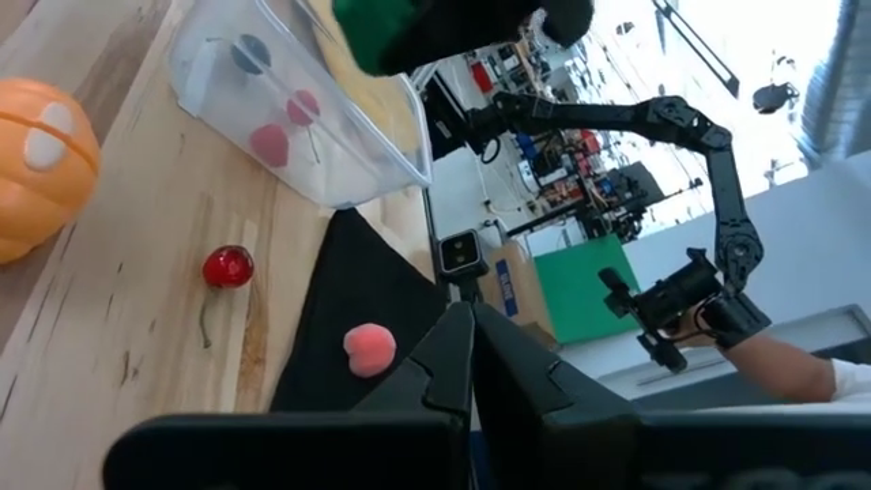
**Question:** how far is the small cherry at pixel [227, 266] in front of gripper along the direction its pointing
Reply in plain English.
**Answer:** The fingertips would come level with the small cherry at pixel [227, 266] after a forward move of 10.1 cm.

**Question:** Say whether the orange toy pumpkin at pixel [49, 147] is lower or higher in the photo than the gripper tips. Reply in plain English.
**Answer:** The orange toy pumpkin at pixel [49, 147] is higher in the photo.

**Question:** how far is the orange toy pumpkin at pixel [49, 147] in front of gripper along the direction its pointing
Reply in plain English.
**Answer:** The fingertips would come level with the orange toy pumpkin at pixel [49, 147] after a forward move of 5.1 cm.

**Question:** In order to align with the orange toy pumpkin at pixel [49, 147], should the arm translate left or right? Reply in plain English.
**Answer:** For alignment with the orange toy pumpkin at pixel [49, 147], the direction of travel is left.

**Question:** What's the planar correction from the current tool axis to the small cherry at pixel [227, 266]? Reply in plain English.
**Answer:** To line the gripper up with the small cherry at pixel [227, 266] in its own frame, it should move 11.3 cm left and 2.5 cm down.

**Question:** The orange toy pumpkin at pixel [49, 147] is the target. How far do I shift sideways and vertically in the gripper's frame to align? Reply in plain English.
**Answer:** To center the orange toy pumpkin at pixel [49, 147] on the tool axis, the gripper moves 14.0 cm left and 3.7 cm up.

